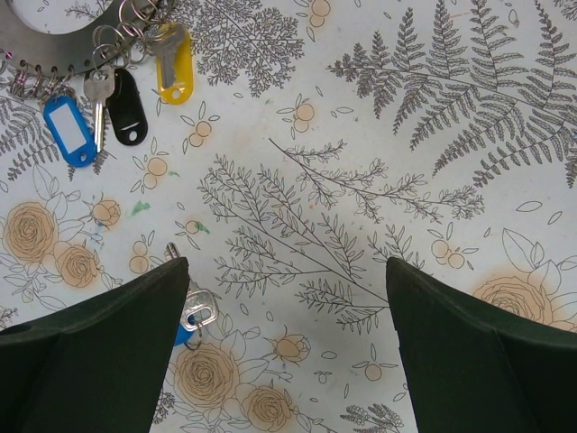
- If the yellow-tagged key at column 175, row 86 and the blue tag at column 73, row 135 traded places, would the yellow-tagged key at column 175, row 86 then be on the right or left of the blue tag at column 73, row 135 in the photo? Answer in JSON.
- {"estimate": "left"}
- Which way should the gripper move sideways to back away from the yellow-tagged key at column 175, row 86, right or left, from the camera's view? Answer in JSON.
- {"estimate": "right"}
